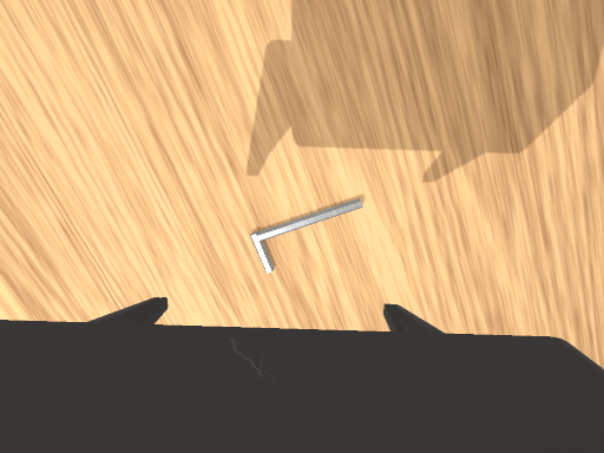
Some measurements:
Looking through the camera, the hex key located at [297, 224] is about 140 mm away.
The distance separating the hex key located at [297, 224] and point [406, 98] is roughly 72 mm.
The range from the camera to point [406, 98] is 126 mm.
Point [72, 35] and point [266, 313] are 151 mm apart.
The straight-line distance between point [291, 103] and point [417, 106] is 53 mm.
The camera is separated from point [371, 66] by 123 mm.
